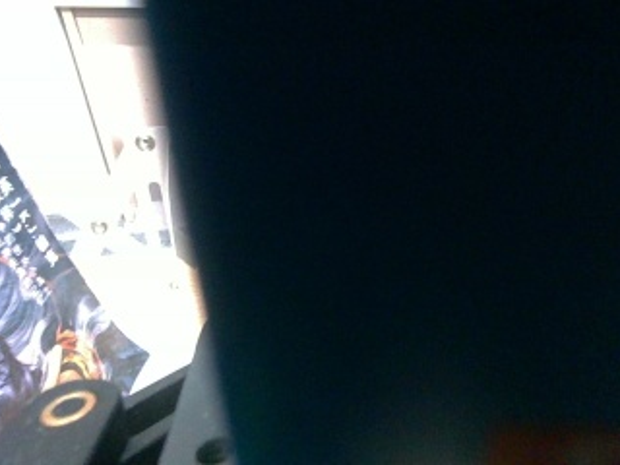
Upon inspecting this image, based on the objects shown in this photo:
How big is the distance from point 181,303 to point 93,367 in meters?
0.07

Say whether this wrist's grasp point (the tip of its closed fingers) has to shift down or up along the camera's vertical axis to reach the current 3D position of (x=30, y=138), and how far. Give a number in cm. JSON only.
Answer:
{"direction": "up", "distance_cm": 27.7}

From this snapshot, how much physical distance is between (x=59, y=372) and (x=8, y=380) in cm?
3.3

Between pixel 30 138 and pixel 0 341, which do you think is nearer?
pixel 0 341

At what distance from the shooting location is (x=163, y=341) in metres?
0.30

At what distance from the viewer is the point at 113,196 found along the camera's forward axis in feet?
0.80

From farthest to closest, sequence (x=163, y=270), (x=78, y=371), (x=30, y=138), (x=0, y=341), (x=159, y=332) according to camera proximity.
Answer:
1. (x=30, y=138)
2. (x=159, y=332)
3. (x=163, y=270)
4. (x=78, y=371)
5. (x=0, y=341)

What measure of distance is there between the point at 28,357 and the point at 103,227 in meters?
0.08

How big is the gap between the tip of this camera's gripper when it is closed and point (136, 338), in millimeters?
229

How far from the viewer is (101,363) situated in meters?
0.25

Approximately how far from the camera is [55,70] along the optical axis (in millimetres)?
1192

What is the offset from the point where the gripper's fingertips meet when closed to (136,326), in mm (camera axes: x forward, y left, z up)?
(180, 134, -56)

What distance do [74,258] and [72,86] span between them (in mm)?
1180

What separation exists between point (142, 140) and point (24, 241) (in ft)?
0.24

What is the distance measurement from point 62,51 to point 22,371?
1.25m

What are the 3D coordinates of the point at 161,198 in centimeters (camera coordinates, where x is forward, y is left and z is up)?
(24.6, 8.4, 1.9)

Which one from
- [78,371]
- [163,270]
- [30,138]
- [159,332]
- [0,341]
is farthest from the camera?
[30,138]

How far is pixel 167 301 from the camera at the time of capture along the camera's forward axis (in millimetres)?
288

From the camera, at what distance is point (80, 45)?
46.54 inches

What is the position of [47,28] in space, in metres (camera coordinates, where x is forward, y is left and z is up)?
(1.138, 0.682, 0.534)

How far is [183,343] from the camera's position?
302mm

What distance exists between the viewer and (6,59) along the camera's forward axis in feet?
3.78

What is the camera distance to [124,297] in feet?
0.97

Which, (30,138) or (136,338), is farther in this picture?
(30,138)

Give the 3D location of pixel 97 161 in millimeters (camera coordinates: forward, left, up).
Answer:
(1348, 656, 220)
